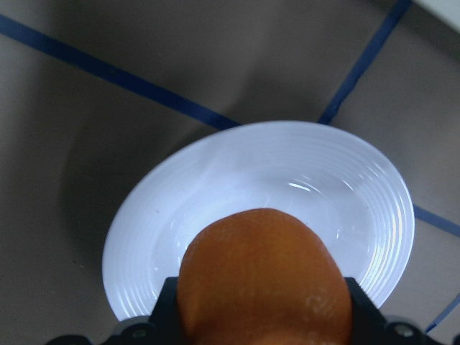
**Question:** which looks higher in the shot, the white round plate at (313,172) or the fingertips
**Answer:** the white round plate at (313,172)

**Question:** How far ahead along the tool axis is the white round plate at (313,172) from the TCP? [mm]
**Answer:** 69

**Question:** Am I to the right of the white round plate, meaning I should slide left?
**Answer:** no

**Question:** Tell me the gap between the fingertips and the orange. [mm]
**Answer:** 39

